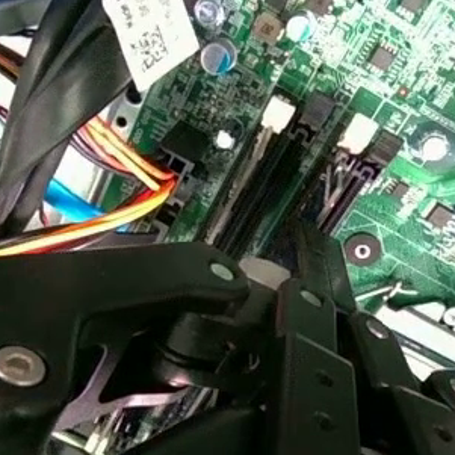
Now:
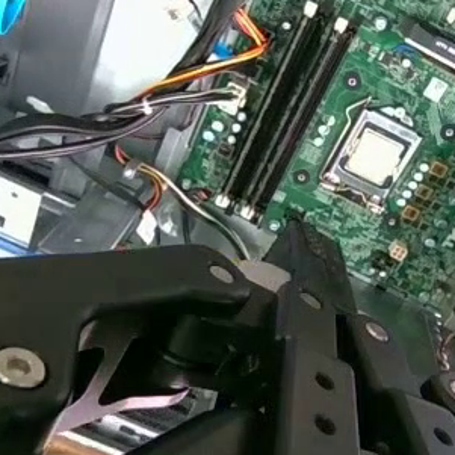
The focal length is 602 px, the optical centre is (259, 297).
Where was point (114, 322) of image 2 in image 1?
on the gripper
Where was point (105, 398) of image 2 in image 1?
on the gripper
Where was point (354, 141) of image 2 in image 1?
hidden
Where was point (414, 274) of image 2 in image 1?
out of view
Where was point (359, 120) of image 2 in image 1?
hidden
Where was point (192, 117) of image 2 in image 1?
hidden
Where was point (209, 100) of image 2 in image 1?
hidden
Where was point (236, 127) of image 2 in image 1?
hidden
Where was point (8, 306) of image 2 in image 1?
on the gripper
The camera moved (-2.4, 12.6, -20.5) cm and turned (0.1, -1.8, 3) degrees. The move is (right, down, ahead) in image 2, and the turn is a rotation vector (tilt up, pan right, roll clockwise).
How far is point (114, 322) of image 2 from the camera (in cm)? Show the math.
Match in image 1: it moves with the camera, so can't triangulate
Depth ≈ 9.6 cm
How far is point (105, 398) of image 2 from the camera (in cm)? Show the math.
Match in image 1: it moves with the camera, so can't triangulate
Depth ≈ 10.7 cm
